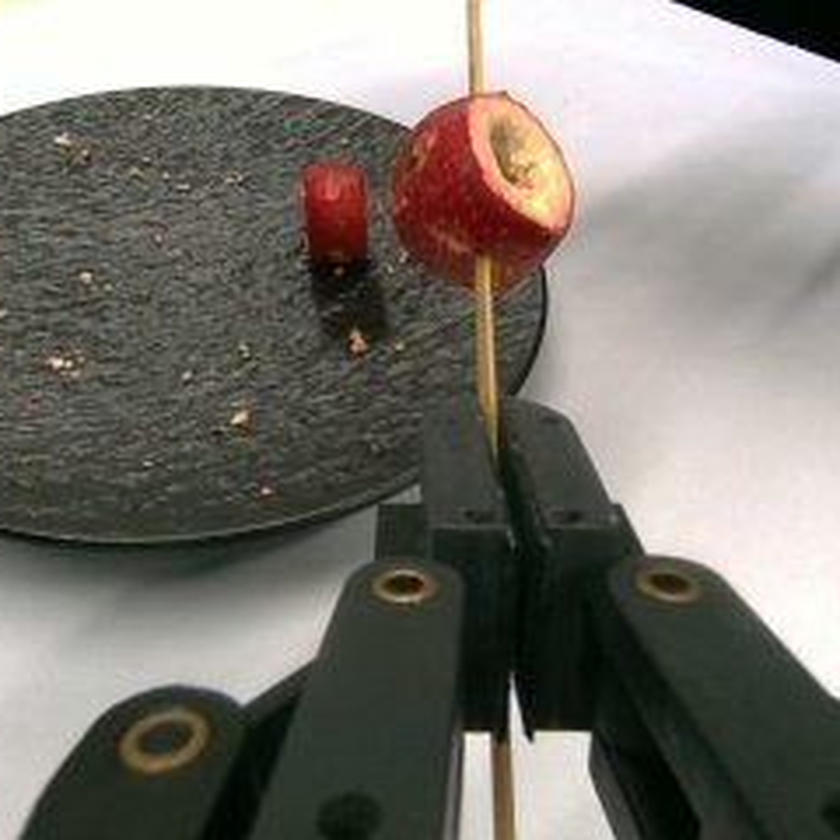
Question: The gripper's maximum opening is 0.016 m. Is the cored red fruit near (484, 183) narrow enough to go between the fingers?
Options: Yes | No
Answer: No

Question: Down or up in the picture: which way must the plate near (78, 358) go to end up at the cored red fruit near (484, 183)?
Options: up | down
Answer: up

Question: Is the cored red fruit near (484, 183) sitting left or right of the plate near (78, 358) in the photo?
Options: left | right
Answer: right

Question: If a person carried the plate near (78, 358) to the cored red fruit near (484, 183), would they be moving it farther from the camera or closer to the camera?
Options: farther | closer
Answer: closer

